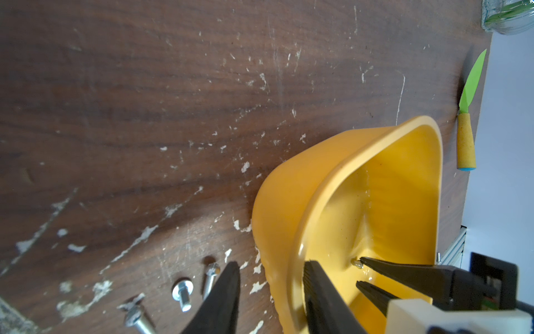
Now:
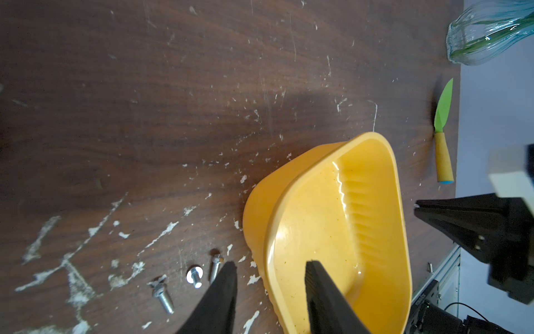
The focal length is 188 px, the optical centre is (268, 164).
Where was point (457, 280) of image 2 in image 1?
[459, 265]
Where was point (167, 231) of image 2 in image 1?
[142, 239]
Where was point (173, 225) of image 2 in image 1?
[151, 229]
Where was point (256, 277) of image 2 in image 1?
[261, 284]
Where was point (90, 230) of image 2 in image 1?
[19, 244]
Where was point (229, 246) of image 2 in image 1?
[228, 252]
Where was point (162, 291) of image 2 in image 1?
[138, 317]
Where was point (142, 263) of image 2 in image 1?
[108, 282]
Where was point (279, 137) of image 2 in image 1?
[292, 113]
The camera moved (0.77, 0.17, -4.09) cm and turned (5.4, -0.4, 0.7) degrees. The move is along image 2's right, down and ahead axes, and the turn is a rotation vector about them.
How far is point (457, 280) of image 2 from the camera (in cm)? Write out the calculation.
Match in image 1: (459, 265)
Lens distortion: small, but non-square pixels can throw off triangulation
Depth ≈ 59.0 cm
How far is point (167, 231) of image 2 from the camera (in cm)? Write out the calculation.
Match in image 1: (142, 239)
Lens distortion: small
Without the rotation = (142, 239) rotated by (-5.4, 0.4, -0.7) degrees = (139, 262)
Shift in y = 262 - 231 = 31 px
Pixels from centre = 262 - 164 = 98 px
Depth = (focal length × move down - pixels from centre × move ahead) / shift = (188 × 0.17 - 98 × (-4.09)) / 31 = (31.96 - (-400.82)) / 31 = 432.78 / 31 = 14.0 cm
